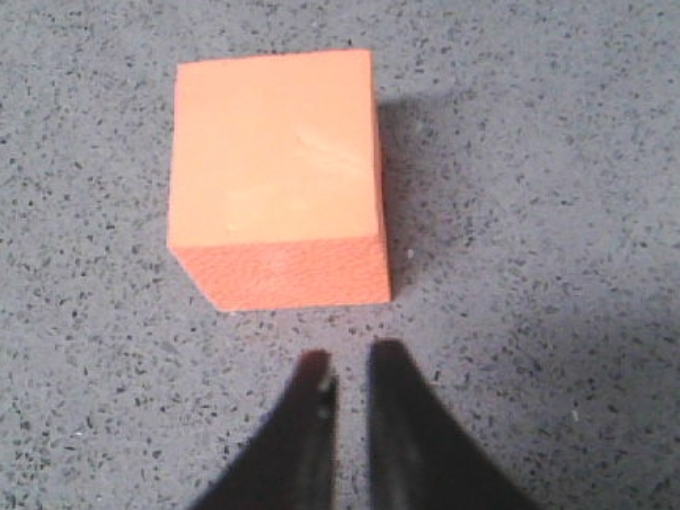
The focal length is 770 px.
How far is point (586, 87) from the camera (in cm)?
29.6
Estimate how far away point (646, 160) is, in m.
0.279
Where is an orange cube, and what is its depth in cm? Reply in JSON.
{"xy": [275, 196], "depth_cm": 21.6}
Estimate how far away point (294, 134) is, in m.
0.225
